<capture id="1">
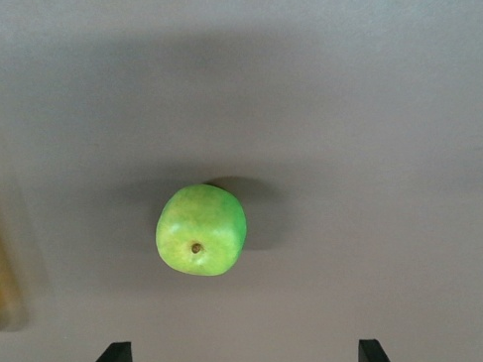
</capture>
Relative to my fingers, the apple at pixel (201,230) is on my left.
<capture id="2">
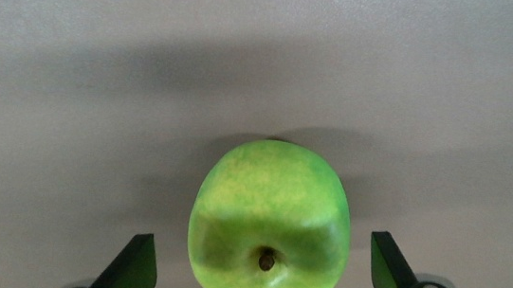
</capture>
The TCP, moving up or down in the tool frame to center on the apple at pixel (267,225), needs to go 13 mm up.
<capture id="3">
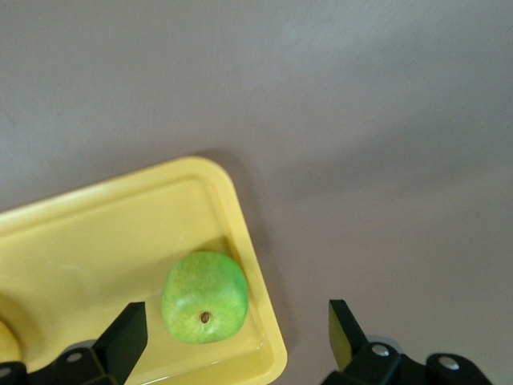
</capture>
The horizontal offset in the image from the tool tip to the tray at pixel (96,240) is 144 mm left.
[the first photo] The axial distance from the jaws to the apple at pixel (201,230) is 153 mm.
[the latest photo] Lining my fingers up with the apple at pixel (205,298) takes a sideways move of 32 mm left.
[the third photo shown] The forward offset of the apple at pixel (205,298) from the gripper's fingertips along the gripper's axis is 87 mm.
